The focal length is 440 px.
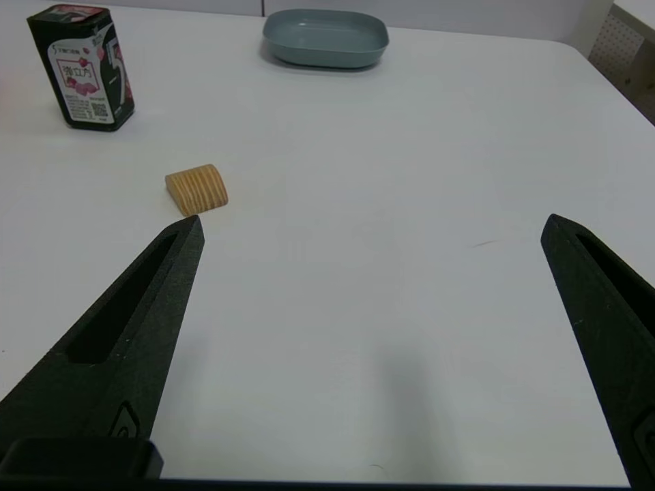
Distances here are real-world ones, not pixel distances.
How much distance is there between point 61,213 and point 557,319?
11.75 inches

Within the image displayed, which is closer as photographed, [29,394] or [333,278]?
[29,394]

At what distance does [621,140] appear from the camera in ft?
1.273

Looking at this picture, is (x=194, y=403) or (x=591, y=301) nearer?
(x=591, y=301)

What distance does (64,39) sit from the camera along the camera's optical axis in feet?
0.987

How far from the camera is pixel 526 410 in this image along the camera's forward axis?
0.646ft

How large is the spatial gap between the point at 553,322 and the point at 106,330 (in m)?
0.224

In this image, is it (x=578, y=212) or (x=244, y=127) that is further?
(x=244, y=127)

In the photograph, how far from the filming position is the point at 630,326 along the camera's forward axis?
78 millimetres

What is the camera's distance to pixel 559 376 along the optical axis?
21.1 cm

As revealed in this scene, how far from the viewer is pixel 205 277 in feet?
0.802

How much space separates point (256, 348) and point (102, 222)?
0.444 ft

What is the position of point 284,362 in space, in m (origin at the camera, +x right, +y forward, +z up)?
(-0.020, 0.209, -0.055)

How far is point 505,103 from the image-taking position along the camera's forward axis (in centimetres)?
42.7

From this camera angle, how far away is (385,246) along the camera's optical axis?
0.890 ft

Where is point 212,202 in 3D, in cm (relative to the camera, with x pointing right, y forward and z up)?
(-7.3, 28.5, 2.8)

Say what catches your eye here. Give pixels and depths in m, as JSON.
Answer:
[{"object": "carton", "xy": [84, 65], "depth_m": 0.312}, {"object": "half-round block", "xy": [196, 189], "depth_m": 0.279}]

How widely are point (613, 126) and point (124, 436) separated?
472 mm
